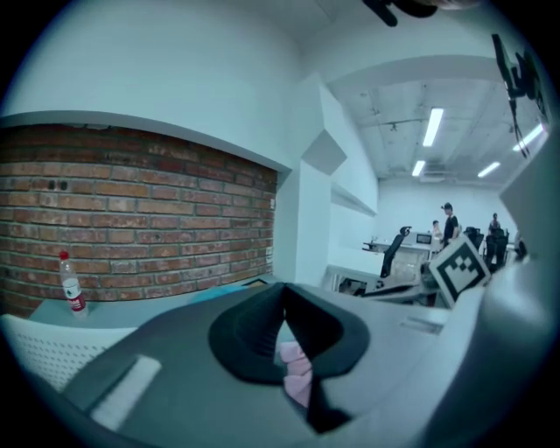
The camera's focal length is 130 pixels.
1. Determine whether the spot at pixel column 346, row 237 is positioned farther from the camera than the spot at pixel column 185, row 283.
yes
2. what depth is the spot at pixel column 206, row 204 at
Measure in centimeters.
55.6cm
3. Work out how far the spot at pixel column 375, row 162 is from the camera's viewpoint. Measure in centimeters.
328.8cm
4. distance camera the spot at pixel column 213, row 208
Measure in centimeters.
57.8cm
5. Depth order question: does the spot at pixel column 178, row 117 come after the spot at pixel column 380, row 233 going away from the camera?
no
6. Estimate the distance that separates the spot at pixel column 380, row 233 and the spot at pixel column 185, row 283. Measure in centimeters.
507.6cm
